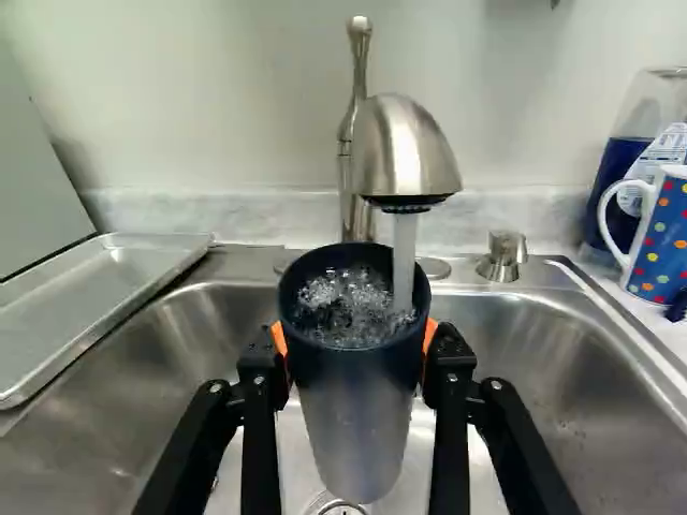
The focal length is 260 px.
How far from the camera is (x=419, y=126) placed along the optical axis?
0.12 meters

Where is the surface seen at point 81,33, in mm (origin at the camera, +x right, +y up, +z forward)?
(-403, 349, 350)

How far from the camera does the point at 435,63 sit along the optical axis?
0.33 m

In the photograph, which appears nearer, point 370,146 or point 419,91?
point 370,146

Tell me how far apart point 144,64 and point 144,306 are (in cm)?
35.7

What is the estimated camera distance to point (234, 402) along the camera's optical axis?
117mm

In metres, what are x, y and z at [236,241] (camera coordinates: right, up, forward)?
(-0.216, 0.049, 0.472)

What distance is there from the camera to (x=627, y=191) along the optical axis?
292 millimetres

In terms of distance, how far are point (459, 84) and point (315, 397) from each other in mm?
415

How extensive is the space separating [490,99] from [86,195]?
0.70 meters

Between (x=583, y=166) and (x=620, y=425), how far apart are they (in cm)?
34.6

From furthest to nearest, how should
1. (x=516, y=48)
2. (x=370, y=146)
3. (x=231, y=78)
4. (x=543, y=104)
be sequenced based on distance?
(x=231, y=78)
(x=543, y=104)
(x=516, y=48)
(x=370, y=146)

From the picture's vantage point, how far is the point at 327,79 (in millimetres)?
356

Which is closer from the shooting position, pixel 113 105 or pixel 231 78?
pixel 231 78

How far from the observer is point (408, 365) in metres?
0.11

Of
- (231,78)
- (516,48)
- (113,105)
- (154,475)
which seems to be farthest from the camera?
(113,105)

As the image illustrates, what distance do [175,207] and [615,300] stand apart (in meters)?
0.67

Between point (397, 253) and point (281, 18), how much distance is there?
0.39 meters

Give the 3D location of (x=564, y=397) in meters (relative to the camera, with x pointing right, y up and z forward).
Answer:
(0.241, -0.148, 0.288)

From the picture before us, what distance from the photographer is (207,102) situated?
0.39 m

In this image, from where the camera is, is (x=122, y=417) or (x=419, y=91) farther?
(x=419, y=91)

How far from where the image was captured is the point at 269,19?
327 millimetres

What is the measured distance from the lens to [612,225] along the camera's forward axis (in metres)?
0.32
